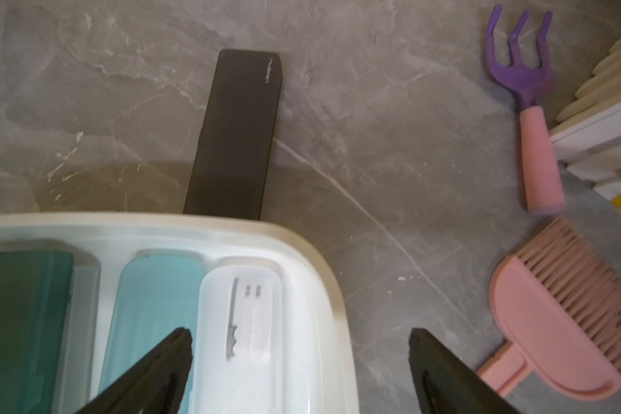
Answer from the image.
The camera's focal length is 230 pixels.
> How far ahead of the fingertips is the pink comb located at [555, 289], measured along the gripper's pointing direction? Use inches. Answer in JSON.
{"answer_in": 3.9}
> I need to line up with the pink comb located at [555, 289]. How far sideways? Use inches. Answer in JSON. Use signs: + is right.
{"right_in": 9.5}
